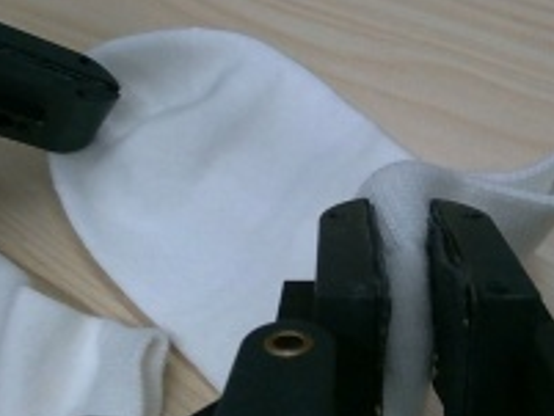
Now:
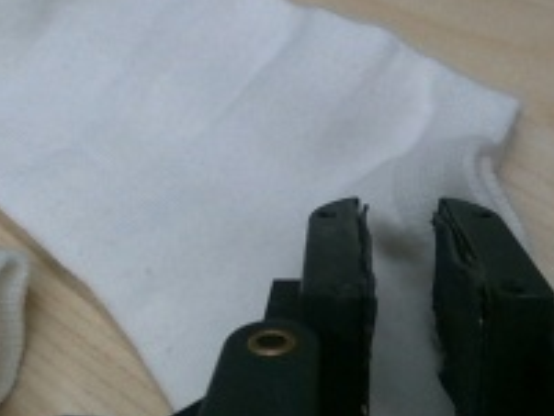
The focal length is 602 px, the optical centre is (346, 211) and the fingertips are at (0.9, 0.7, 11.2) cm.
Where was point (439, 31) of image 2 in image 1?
[494, 136]
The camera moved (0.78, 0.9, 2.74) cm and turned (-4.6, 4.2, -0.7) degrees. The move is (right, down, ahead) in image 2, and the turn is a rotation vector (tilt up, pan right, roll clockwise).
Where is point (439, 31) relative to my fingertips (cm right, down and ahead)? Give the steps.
In image 1: (494, 136)
Lens distortion: small
Without the rotation = (494, 136) rotated by (4.6, -4.2, 0.7) degrees = (451, 89)
Parallax in y = 89 − 31 = 58 px
Pixels from centre = 89 − 211 = -122 px
Depth = (focal length × move down − pixels from centre × move ahead) ÷ parallax = (602 × 0.9 − (-122) × 2.74) ÷ 58 = (541.8 − (-334.28)) ÷ 58 = 876.08 ÷ 58 = 15.1 cm
Right of the camera = (x − centre x) × depth ÷ focal length = (439 − 346) × 15.1 ÷ 602 = 2.3 cm
Down from the camera = (y − centre y) × depth ÷ focal length = (31 − 211) × 15.1 ÷ 602 = -4.5 cm
From the fingertips = (right, down, depth) − fingertips = (2.3, -4.5, 15.1) − (0.9, 0.7, 11.2) = (1.4, -5.2, 3.9) cm
Between the fingers? no
